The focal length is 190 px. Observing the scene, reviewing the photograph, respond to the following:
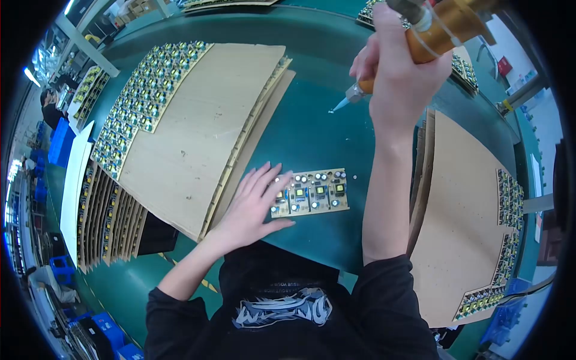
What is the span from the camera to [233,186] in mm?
333

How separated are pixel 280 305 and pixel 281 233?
17.3 centimetres

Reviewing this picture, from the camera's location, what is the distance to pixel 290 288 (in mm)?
388

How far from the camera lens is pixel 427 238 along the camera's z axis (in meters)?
0.23

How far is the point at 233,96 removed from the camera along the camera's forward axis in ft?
1.01

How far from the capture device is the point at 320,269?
41.3cm

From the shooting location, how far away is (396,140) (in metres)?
0.12

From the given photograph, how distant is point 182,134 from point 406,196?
1.233 feet

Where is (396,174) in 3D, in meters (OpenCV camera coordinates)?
(0.103, -0.011, 0.147)

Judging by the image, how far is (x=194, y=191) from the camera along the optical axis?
28.9 cm

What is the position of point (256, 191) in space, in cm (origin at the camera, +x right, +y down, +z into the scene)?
(-4.5, 0.7, 29.6)

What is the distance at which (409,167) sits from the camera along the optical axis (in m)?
0.14

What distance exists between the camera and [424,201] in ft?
0.86

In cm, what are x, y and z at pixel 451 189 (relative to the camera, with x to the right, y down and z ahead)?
(29.8, 0.4, 22.9)
